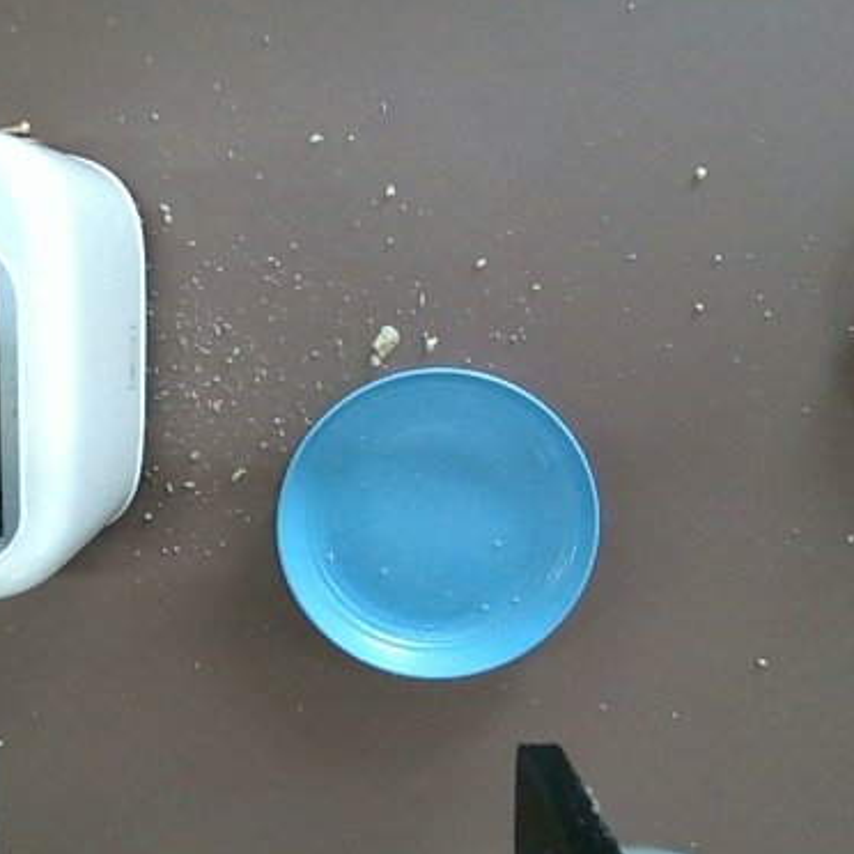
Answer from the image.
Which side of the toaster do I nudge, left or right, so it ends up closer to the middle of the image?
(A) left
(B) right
A
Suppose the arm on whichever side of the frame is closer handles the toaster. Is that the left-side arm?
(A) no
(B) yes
B
